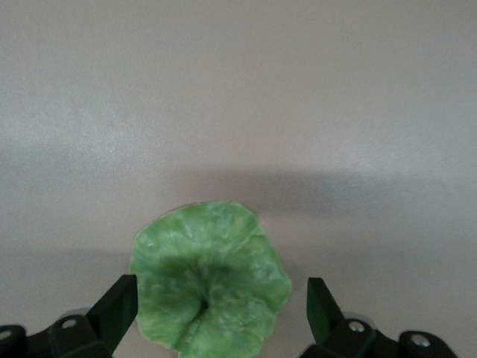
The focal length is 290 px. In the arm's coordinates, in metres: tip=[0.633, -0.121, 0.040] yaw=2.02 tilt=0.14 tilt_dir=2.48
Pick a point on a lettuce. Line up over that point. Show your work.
Lettuce: pixel (209, 275)
Going straight down, the gripper lands at: (219, 271)
Offset right in the image ≈ -0.007 m
Offset up in the image ≈ -0.003 m
Image right, in the arm's axes = (cos(yaw), sin(yaw)) = (cos(2.02), sin(2.02)) = (-0.434, 0.901)
Image up, in the arm's axes = (-sin(yaw), cos(yaw)) = (-0.901, -0.434)
Move = offset right · image right + offset up · image up = -0.007 · (-0.434, 0.901) + (-0.003) · (-0.901, -0.434) = (0.006, -0.005) m
Target = tip + move = (0.633, -0.121) + (0.006, -0.005) = (0.639, -0.126) m
Distance to move = √(0.006² + (-0.005)²) = 0.008 m
Already lined up (within 0.02 m)? 0.008 < 0.02, so yes
